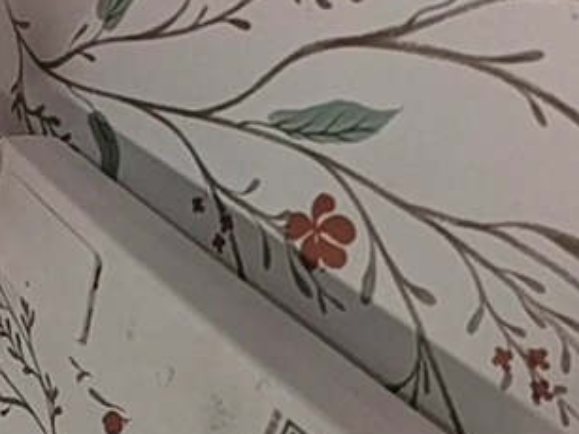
In this image, the spot at pixel (x=140, y=374) is behind the spot at pixel (x=561, y=268) by roughly 3.2 centimeters.
Comparing how far the spot at pixel (x=149, y=4) and the spot at pixel (x=444, y=121) are from the camera, the farther is the spot at pixel (x=149, y=4).
The depth of the spot at pixel (x=444, y=57) is 10.7 centimeters.
